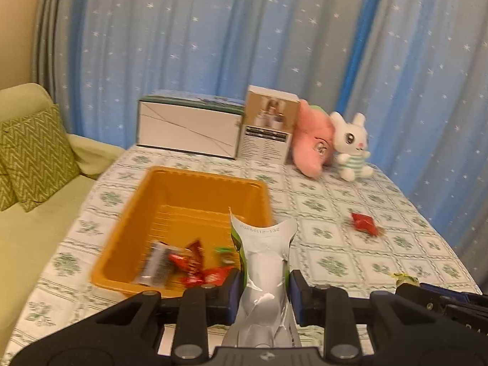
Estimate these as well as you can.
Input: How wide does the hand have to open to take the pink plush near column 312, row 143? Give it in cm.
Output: Looks like 11.0cm.
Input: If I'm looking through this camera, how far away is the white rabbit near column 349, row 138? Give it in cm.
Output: About 67.0cm from the camera.
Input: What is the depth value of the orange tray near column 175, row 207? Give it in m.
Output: Somewhere near 0.462m.
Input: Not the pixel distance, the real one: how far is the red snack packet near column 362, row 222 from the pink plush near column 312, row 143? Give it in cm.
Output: It comes to 27.9cm.
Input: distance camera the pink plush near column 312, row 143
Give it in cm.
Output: Looks like 69.4cm.
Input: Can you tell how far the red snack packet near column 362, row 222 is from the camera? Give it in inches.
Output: It's roughly 20.3in from the lens.
